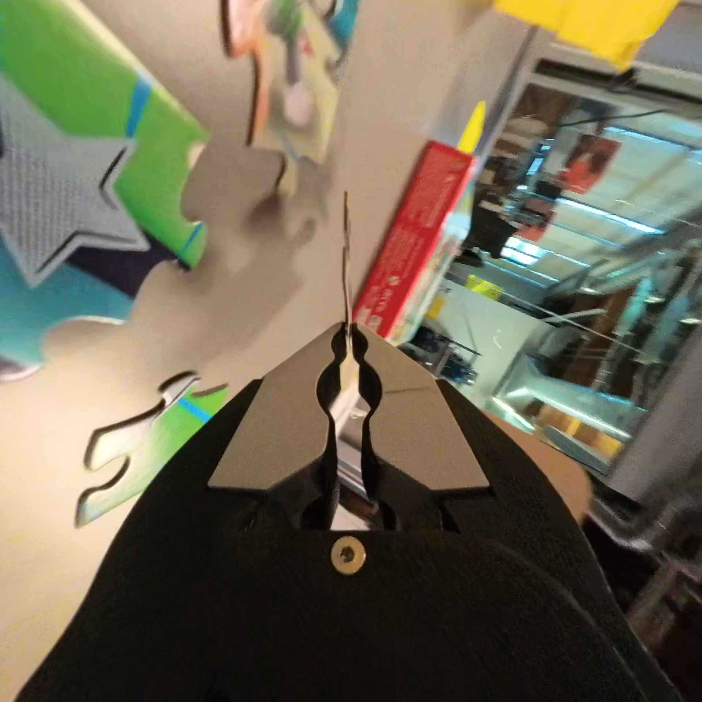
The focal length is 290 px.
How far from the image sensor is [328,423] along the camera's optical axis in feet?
0.262

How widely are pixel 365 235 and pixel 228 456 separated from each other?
0.607ft

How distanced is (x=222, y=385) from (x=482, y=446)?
121 millimetres

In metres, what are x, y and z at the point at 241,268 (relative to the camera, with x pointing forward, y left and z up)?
(0.118, 0.044, 0.033)

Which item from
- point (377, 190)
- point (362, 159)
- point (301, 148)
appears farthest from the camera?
point (377, 190)

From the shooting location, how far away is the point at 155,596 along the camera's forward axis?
0.150 ft

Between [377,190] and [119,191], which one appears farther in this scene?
[377,190]

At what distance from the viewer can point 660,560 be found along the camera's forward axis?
7.032ft

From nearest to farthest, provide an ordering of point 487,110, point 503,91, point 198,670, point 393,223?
1. point 198,670
2. point 393,223
3. point 487,110
4. point 503,91

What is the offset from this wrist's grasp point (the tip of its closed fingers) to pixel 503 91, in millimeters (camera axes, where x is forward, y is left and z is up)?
(240, -204, 333)

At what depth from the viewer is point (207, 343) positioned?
0.122 m

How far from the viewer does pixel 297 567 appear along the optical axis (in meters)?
0.049

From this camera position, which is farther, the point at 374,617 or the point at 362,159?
the point at 362,159

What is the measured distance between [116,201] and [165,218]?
1.3cm

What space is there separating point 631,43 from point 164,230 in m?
0.321

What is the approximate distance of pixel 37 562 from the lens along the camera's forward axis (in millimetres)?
100

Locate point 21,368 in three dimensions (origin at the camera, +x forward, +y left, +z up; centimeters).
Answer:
(6.9, 7.8, -0.4)

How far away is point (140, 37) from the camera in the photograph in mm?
60

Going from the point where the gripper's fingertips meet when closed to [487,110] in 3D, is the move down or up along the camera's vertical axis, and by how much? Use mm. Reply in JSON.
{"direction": "up", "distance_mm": 280}

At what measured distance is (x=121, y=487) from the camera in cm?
11.8

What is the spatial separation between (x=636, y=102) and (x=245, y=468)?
378.3 cm

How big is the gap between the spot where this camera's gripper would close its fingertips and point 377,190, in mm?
105

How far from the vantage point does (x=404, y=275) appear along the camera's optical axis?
0.258 metres

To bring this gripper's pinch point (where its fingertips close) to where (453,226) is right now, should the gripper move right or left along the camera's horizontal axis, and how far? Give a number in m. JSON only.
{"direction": "right", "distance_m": 0.104}

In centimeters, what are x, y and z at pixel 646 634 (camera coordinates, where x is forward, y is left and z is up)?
(210.4, -210.9, -202.8)

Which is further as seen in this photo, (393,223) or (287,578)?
(393,223)

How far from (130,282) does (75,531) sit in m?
0.098
